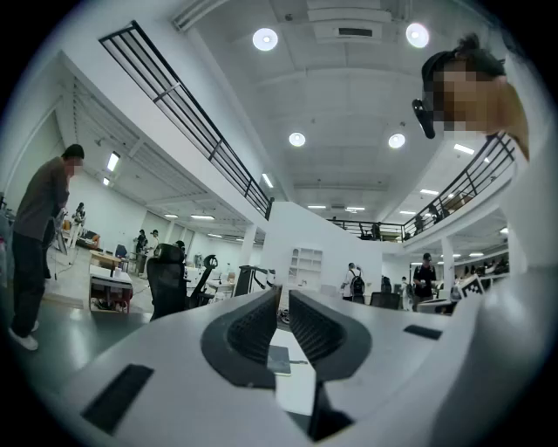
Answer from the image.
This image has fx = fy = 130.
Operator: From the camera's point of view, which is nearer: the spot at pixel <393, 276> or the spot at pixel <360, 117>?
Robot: That's the spot at pixel <360, 117>.
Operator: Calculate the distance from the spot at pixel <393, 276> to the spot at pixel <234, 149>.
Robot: Straight line: 7.65 m.
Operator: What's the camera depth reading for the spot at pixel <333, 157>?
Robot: Looks like 5.09 m.
